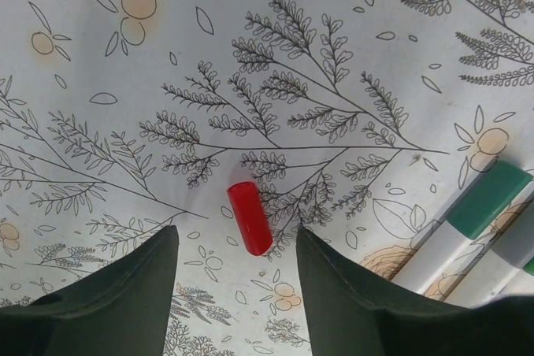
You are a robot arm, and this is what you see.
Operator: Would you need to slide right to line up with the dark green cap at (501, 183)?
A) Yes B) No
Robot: A)
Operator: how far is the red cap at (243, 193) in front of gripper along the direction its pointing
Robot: 0.3 inches
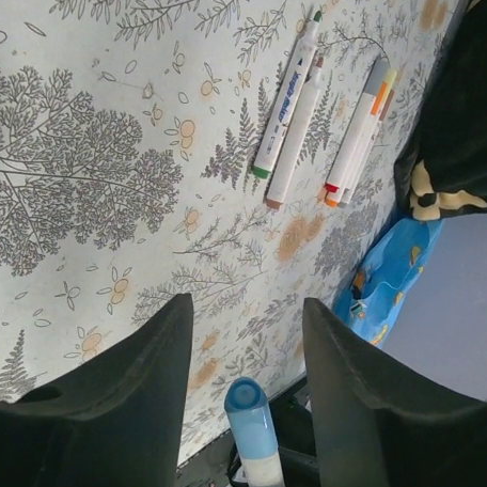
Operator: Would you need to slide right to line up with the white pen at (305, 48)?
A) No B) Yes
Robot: B)
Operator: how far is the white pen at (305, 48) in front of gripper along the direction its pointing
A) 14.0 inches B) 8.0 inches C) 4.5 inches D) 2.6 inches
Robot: B)
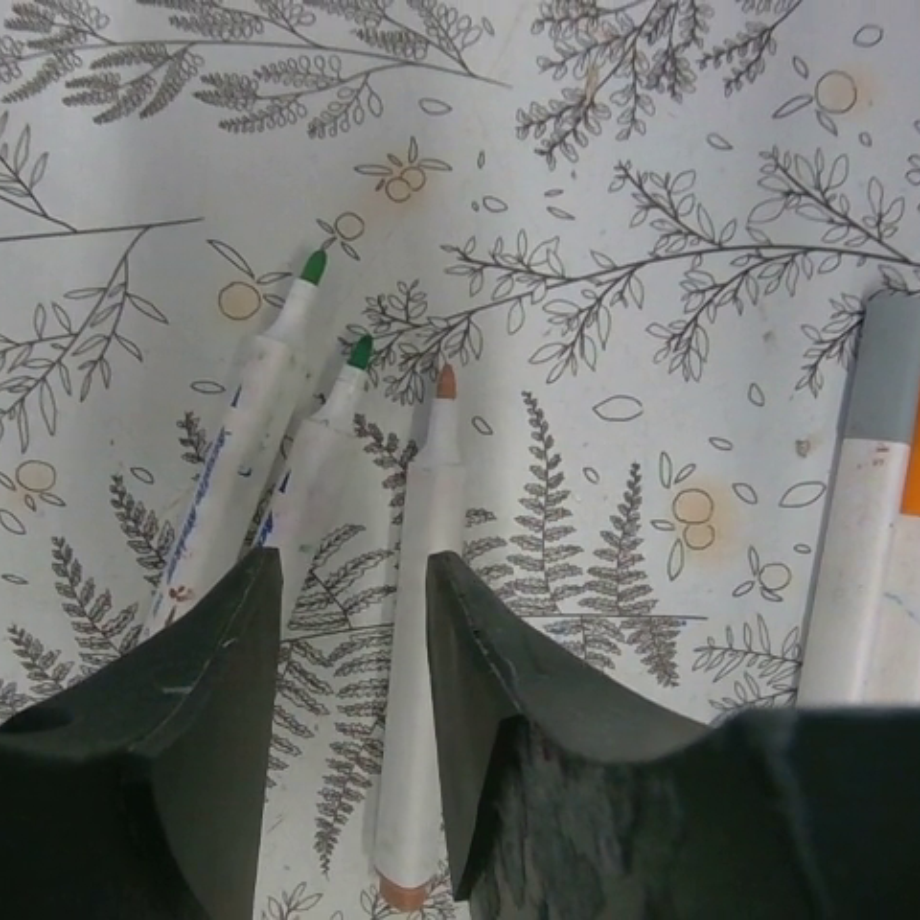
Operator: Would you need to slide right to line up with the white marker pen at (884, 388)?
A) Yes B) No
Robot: A)
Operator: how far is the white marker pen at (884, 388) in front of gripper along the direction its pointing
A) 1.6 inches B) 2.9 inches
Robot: A)
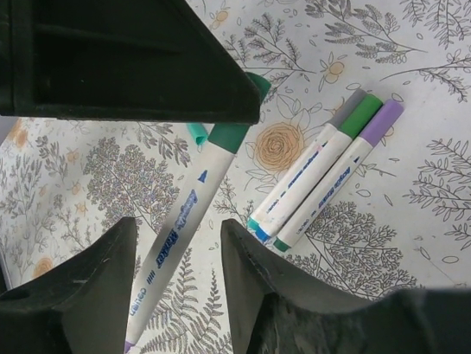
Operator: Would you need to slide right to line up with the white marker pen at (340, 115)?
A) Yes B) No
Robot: A)
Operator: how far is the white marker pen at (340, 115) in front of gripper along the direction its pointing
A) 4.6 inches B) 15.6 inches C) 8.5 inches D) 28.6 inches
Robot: A)
